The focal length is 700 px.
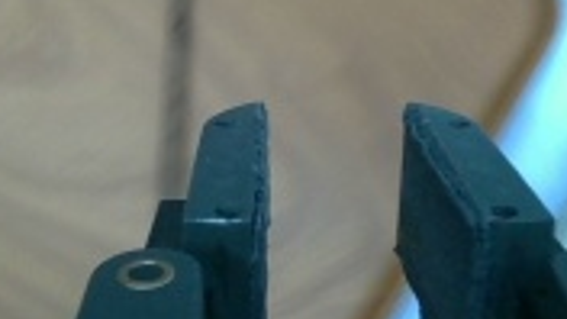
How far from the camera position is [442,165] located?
8.9cm

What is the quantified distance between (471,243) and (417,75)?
6.15 inches

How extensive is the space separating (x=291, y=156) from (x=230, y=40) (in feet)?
0.150

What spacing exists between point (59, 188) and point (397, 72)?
0.112m

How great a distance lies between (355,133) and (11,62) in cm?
11.3

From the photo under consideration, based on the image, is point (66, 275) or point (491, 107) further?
point (491, 107)

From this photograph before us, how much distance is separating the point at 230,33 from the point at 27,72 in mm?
66

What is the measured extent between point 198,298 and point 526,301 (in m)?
0.036

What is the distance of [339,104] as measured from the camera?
0.726ft

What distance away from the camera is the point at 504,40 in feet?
0.763

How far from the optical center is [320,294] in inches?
7.82

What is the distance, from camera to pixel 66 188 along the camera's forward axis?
0.207 m

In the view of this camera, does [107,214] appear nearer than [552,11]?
Yes

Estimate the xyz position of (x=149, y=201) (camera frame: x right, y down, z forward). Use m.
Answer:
(-0.039, 0.012, 0.207)

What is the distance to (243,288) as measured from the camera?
3.10 inches

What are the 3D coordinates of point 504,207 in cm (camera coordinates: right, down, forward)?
(2.4, 0.5, 7.7)

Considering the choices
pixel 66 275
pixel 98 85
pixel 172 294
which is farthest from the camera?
pixel 98 85

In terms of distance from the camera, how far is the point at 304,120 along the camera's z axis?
219 millimetres

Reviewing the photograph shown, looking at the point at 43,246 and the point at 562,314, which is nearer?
the point at 562,314

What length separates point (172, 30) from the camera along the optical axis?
0.753 ft

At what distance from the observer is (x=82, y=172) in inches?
8.24

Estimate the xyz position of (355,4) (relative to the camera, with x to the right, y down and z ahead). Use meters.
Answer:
(0.025, -0.053, 0.237)

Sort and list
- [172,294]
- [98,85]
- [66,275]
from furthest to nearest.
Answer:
1. [98,85]
2. [66,275]
3. [172,294]
